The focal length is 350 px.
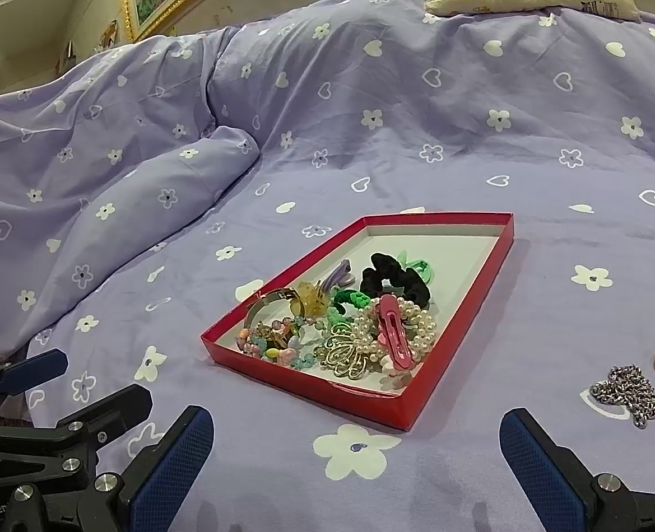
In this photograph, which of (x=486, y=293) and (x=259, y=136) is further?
(x=259, y=136)

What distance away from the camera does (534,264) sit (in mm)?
296

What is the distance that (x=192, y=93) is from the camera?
34.75 inches

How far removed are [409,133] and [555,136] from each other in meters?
0.265

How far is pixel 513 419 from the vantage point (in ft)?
0.295

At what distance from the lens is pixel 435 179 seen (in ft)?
1.735

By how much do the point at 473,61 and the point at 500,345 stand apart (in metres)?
0.549

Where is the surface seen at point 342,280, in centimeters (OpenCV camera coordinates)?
(1.6, 1.5, 36.2)

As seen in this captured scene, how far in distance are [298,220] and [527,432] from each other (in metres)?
0.510

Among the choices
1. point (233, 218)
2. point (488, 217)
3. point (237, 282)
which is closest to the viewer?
point (488, 217)

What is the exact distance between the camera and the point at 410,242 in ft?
1.373

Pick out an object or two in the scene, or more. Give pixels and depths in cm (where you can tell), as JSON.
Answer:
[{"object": "black scrunchie", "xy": [395, 277], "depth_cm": 29.6}, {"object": "silver chain", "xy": [630, 395]}, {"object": "shallow red tray", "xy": [375, 401], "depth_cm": 17.1}, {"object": "pearl bracelet", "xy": [416, 329]}]

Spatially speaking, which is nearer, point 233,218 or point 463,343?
point 463,343

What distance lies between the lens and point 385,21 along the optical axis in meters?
0.557

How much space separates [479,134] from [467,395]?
0.496 metres

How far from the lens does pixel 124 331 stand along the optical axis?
1.289 feet

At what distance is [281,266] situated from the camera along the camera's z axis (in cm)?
43.6

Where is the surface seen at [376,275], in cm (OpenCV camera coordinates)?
(4.5, 0.9, 31.4)
